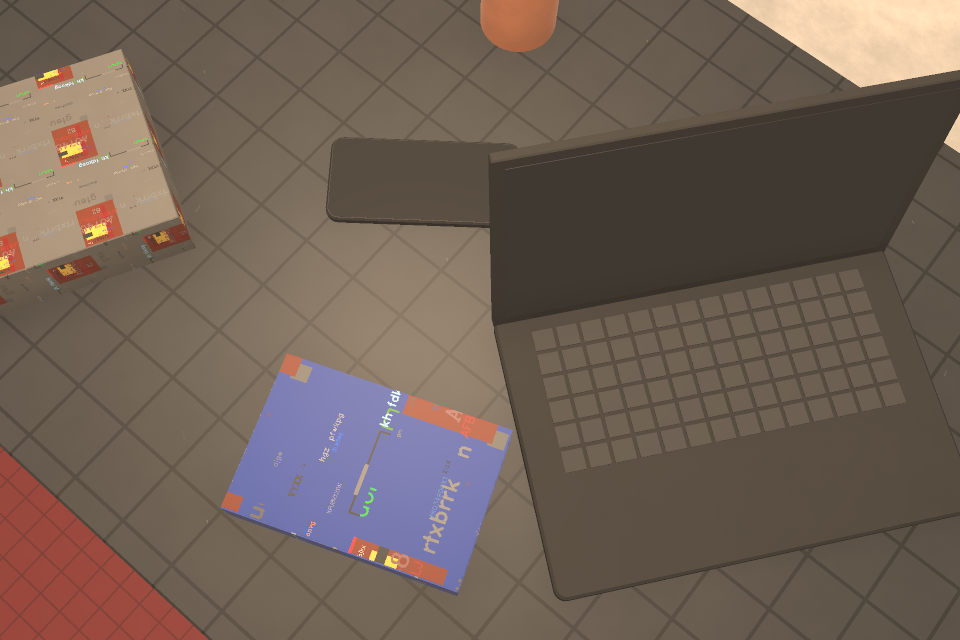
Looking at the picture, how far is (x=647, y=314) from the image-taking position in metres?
0.799

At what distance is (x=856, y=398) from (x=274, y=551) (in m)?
0.444

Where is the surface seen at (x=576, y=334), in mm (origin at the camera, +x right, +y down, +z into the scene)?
(74, 11, 792)

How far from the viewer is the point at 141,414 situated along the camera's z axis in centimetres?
77.7

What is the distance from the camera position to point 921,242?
839 millimetres

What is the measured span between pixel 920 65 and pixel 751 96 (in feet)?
1.400

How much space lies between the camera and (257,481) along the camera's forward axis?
0.733 meters

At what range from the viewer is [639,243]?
73.8cm

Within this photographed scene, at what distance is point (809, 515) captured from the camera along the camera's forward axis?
29.49 inches

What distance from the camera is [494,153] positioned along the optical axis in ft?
2.074

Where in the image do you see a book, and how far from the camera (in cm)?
(369, 473), 73.7 cm

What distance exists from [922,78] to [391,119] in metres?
0.412

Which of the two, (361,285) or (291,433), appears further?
(361,285)

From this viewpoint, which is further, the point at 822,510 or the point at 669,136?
the point at 822,510

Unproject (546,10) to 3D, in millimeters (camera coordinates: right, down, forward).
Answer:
(54, -253, 851)

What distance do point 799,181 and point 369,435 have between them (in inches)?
13.76

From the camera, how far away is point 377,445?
0.744 metres

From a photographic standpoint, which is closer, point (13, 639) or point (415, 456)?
point (415, 456)
